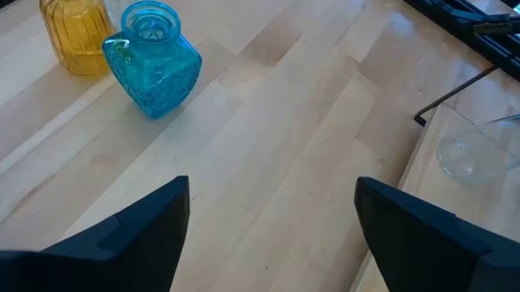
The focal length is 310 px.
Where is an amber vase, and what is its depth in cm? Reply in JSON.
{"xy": [74, 12], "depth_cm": 27.9}
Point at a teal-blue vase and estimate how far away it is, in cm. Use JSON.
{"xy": [155, 60], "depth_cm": 26.5}
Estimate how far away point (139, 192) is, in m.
0.317
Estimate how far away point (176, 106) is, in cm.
35.5
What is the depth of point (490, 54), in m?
0.526
